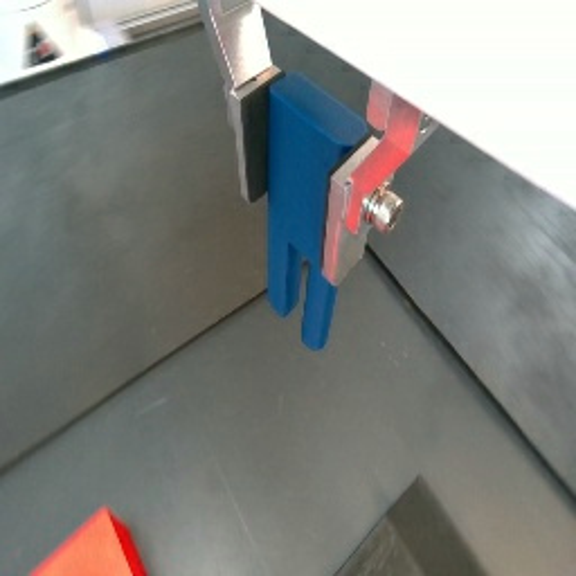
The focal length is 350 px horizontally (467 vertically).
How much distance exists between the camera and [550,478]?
0.324 m

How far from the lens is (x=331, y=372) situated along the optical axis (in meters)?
0.361

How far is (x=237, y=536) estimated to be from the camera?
0.948 ft

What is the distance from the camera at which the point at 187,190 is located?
345 mm

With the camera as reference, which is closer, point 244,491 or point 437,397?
point 244,491

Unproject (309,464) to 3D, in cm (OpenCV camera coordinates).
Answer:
(2.6, 12.1, 31.9)

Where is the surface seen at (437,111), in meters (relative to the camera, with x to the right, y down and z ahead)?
(0.031, -0.027, 0.070)

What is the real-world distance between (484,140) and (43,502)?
364 millimetres

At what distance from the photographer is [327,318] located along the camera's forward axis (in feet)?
0.576

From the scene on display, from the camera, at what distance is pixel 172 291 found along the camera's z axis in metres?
0.348

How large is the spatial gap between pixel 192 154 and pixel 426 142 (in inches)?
10.34

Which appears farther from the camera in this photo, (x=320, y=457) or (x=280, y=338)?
(x=280, y=338)

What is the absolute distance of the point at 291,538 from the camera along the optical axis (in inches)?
11.42

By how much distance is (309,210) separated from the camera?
0.456 ft

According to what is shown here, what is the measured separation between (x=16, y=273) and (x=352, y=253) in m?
0.293

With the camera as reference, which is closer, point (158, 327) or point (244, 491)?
point (244, 491)

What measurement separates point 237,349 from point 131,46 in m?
0.241

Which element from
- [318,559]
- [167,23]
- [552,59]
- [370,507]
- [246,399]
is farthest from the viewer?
[167,23]

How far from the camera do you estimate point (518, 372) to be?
338 mm

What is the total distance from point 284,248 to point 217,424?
0.208 meters

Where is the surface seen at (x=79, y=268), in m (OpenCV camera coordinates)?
(-0.179, -0.013, 0.309)

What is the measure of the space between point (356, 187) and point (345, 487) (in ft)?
0.860

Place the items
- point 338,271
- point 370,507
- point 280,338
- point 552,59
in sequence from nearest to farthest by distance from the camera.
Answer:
1. point 552,59
2. point 338,271
3. point 370,507
4. point 280,338
